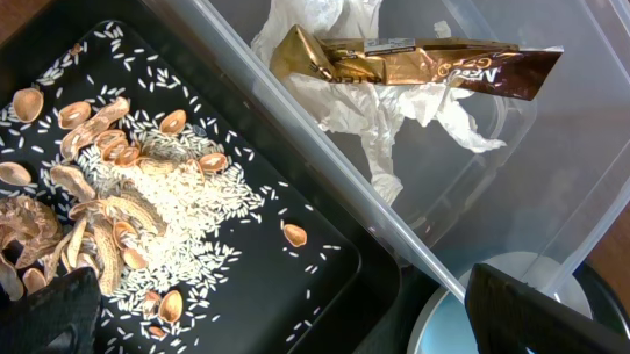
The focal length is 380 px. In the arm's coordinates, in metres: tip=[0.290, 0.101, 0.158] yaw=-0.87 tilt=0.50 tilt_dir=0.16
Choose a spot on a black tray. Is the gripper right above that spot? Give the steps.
Black tray: at (260, 303)
Spot straight below the gripper: (218, 194)
Offset right in the picture ~ 0.030 m
Offset up in the picture ~ -0.080 m
Picture right, in the arm's axes = (cos(yaw), sin(yaw)) = (cos(-0.87), sin(-0.87)) = (0.645, -0.764)
Picture up, in the arm's axes = (-sin(yaw), cos(yaw)) = (0.764, 0.645)
Move = offset right * picture right + offset up * picture up = 0.030 * (0.645, -0.764) + (-0.080) * (0.764, 0.645) = (-0.042, -0.075) m
Goal = tip + move = (0.290, 0.101) + (-0.042, -0.075) = (0.248, 0.026) m
Distance to move = sqrt((-0.042)**2 + (-0.075)**2) = 0.086 m
Lined up (within 0.02 m)? 0.086 >= 0.02, so no
